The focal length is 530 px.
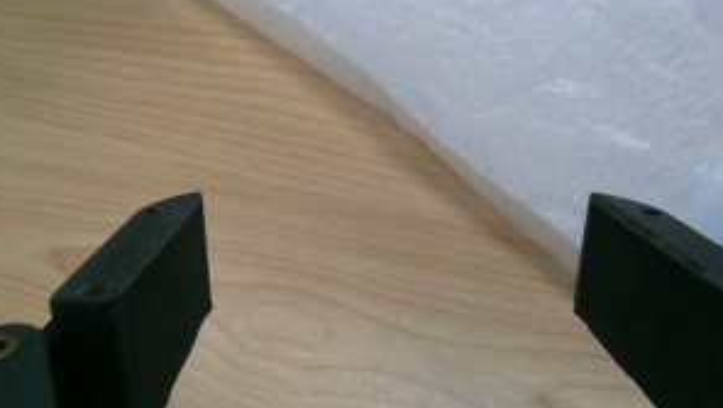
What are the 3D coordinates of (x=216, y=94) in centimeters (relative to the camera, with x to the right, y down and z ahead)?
(-6.2, -4.7, 22.2)

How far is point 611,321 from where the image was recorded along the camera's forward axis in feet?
0.304

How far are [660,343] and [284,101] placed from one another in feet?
0.540

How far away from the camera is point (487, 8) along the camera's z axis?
0.234m

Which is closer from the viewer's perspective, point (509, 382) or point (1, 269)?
point (509, 382)

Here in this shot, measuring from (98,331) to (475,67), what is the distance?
0.173m

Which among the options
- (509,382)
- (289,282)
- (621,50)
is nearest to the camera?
(509,382)

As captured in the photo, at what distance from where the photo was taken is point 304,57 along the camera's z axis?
22.9cm

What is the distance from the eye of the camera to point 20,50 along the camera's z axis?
0.272 m

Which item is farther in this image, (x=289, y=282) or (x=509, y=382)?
(x=289, y=282)

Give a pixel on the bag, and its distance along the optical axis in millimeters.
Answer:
(563, 37), 212 millimeters

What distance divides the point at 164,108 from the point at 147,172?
1.52 inches

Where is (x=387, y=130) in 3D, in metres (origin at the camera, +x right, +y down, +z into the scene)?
(0.009, -0.027, 0.195)

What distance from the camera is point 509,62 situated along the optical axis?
205mm

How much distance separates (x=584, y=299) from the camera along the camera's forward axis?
102mm

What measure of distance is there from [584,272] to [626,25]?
0.154 meters

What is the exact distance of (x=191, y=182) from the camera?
0.188m

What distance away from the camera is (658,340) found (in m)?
0.082
